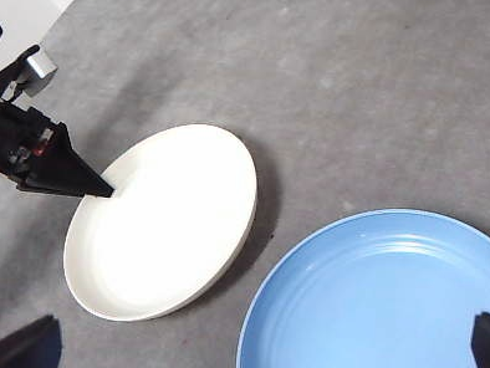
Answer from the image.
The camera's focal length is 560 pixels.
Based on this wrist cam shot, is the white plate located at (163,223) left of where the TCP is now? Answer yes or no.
Yes

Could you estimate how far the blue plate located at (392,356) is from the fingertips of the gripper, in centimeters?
26.6 centimeters

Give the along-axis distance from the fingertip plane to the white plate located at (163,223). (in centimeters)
37.2 centimeters

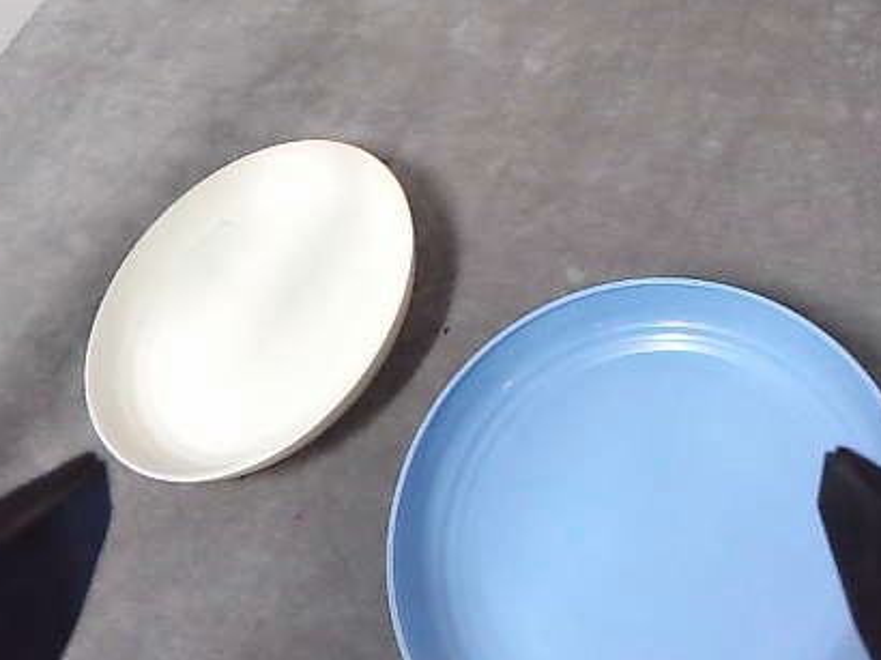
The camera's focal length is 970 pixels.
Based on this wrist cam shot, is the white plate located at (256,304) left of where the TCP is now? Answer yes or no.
Yes

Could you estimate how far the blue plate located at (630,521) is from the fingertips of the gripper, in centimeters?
27.0 centimeters

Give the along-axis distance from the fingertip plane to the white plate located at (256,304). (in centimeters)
37.7 centimeters

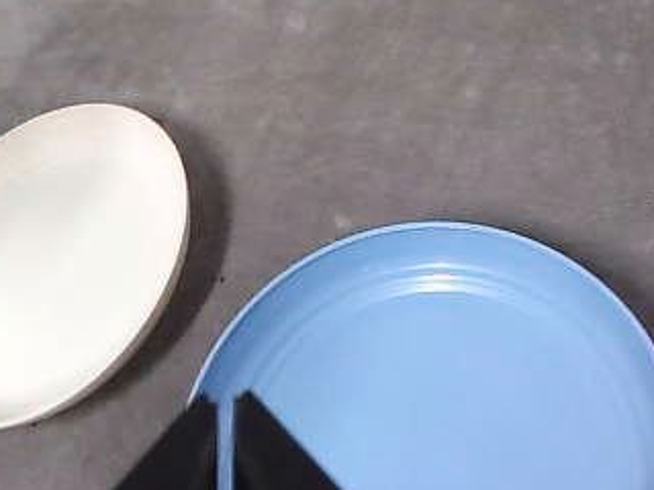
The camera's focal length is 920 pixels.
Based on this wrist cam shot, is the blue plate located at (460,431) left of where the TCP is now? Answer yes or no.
No

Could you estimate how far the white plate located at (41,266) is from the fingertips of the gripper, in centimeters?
41.7 centimeters

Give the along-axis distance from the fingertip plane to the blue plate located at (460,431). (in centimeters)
20.6 centimeters

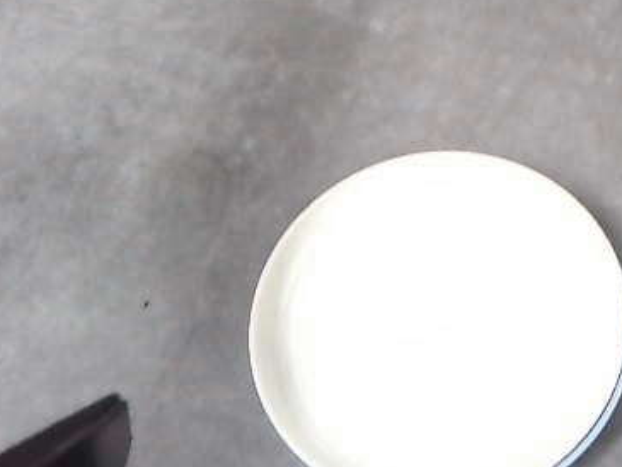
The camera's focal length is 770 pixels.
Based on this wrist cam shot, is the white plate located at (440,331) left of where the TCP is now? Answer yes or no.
No

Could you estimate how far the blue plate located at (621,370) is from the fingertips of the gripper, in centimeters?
28.4 centimeters

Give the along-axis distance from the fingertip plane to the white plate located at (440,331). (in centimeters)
28.0 centimeters

